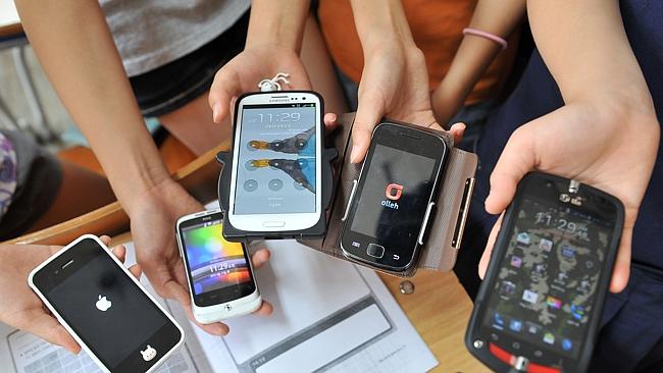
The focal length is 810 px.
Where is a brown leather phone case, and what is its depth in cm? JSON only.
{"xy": [444, 213], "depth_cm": 68.7}
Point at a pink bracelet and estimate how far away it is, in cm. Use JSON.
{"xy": [487, 36], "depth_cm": 85.5}
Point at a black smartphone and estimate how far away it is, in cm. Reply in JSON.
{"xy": [394, 197], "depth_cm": 68.7}
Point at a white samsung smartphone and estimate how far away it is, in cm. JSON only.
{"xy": [276, 162], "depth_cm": 71.4}
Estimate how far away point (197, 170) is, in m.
0.78
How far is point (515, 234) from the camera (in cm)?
64.4
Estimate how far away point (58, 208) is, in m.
0.89
